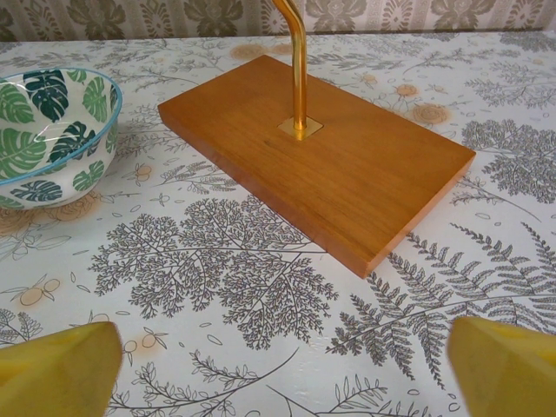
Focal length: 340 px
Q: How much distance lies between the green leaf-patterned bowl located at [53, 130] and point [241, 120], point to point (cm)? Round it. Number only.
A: 14
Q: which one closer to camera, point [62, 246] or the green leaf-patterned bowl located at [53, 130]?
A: point [62, 246]
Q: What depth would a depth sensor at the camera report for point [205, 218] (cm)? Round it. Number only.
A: 22
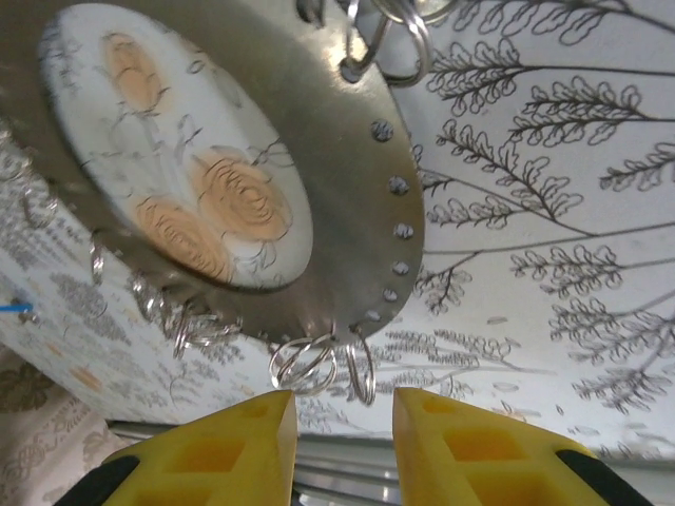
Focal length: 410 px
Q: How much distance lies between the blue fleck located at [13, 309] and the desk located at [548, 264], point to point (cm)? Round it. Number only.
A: 34
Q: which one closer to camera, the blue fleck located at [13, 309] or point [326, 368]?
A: point [326, 368]
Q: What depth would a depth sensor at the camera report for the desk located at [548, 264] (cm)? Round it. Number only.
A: 8
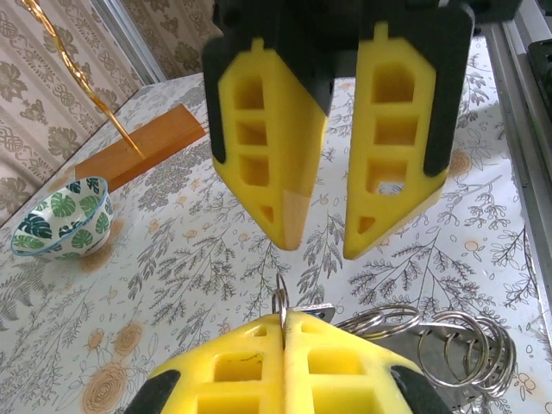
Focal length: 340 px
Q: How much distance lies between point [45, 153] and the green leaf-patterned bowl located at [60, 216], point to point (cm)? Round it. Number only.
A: 27
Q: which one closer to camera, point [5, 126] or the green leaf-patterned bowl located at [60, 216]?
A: green leaf-patterned bowl located at [60, 216]
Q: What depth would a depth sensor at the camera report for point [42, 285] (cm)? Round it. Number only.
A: 40
